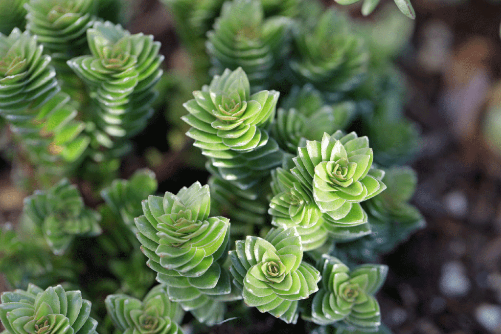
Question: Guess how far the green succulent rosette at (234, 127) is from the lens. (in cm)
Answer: 13.5 cm.

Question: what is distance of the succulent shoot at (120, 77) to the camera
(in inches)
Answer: 5.8 in.

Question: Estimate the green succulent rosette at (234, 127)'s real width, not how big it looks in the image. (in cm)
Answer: 2.9 cm.

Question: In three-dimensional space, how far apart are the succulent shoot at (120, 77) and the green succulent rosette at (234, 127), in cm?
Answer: 3.6 cm.

